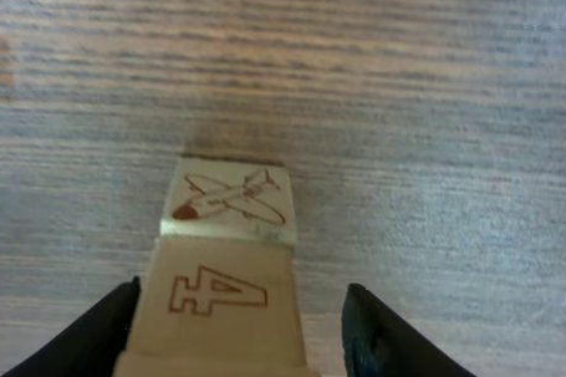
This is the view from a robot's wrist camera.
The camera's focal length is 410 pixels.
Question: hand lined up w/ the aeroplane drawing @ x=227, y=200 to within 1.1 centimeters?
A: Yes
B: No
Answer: B: No

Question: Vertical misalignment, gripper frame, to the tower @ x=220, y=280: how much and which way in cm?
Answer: 1.7 centimeters up

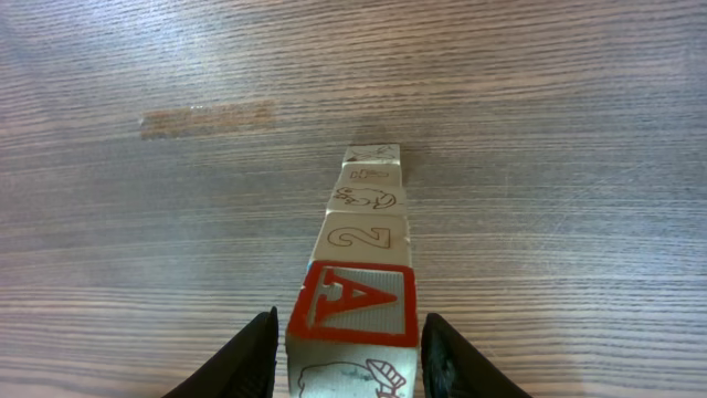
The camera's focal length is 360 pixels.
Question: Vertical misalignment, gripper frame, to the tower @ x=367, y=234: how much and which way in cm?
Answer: 1.2 centimeters up

